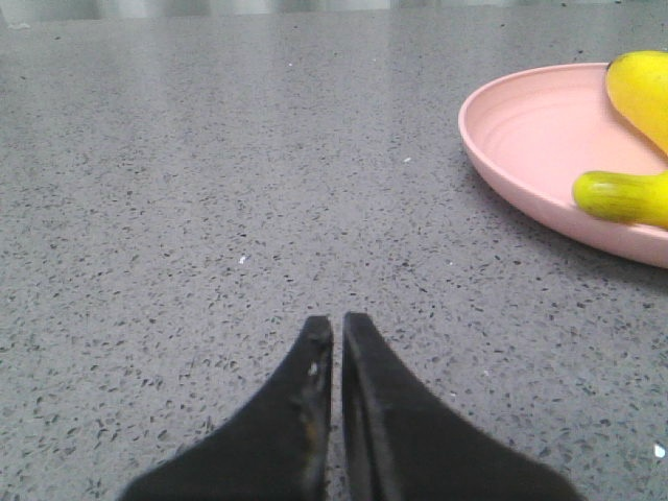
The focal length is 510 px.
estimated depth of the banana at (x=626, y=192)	7 inches.
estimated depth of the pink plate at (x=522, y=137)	12 inches.
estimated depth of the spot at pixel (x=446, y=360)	7 inches.
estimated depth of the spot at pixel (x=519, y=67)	17 inches.
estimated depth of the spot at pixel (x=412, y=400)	3 inches.
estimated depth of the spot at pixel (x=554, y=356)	7 inches.
